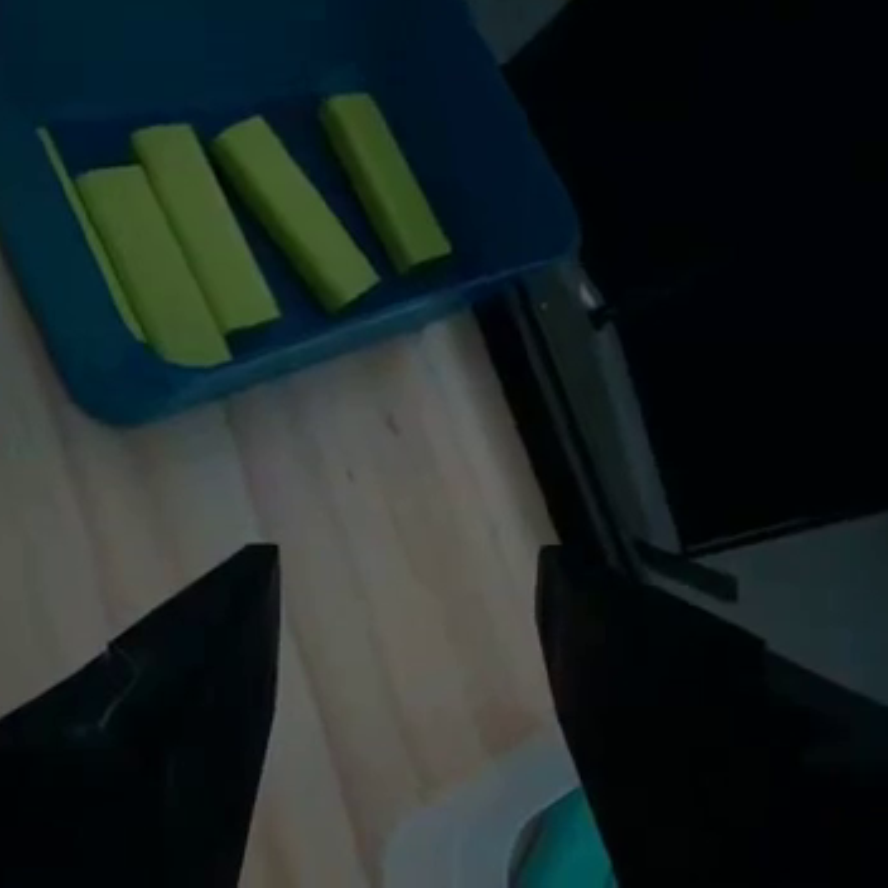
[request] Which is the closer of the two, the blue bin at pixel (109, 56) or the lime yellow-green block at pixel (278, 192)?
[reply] blue bin
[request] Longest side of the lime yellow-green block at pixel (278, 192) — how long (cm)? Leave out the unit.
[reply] 7.5
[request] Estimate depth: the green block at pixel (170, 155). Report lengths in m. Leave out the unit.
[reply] 0.275
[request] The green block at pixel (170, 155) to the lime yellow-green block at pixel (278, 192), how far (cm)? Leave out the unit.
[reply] 4.1
